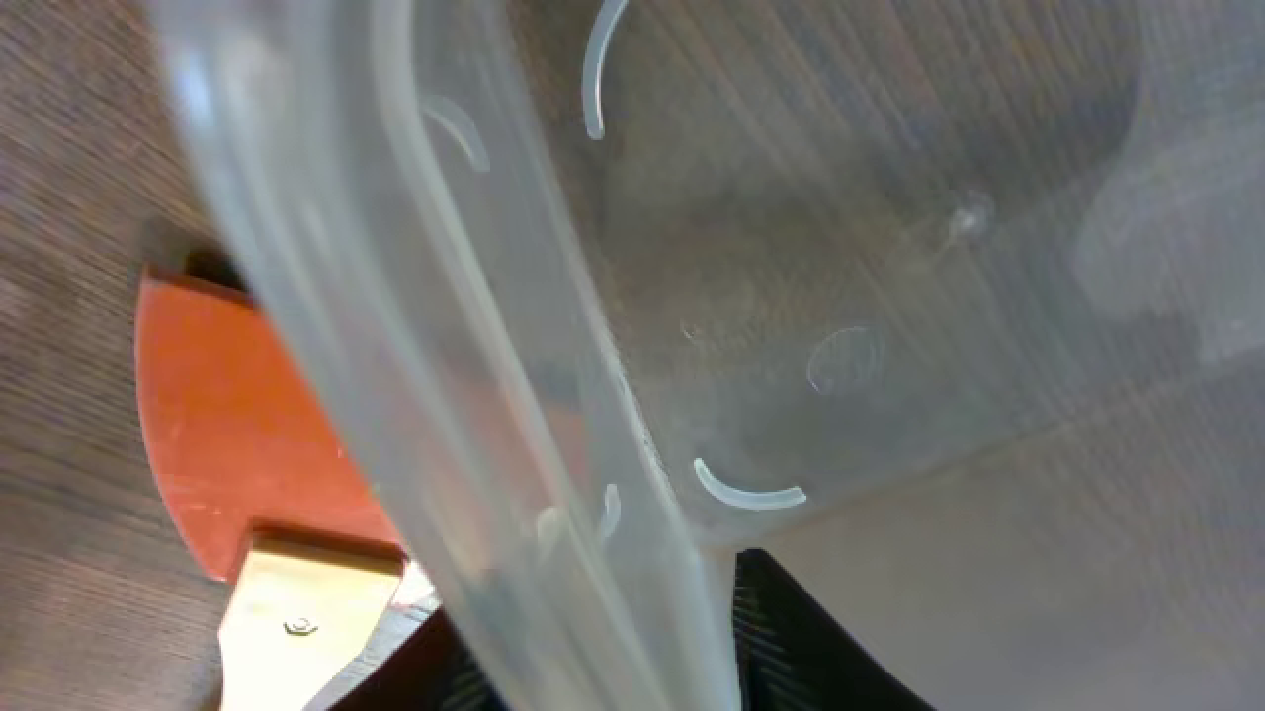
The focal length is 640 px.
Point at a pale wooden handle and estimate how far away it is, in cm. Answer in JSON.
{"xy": [309, 601], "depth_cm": 15.0}
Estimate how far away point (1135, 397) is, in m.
0.200
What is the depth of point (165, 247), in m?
0.118
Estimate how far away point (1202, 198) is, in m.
0.163
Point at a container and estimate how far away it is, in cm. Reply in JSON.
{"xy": [775, 275], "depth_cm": 14.9}
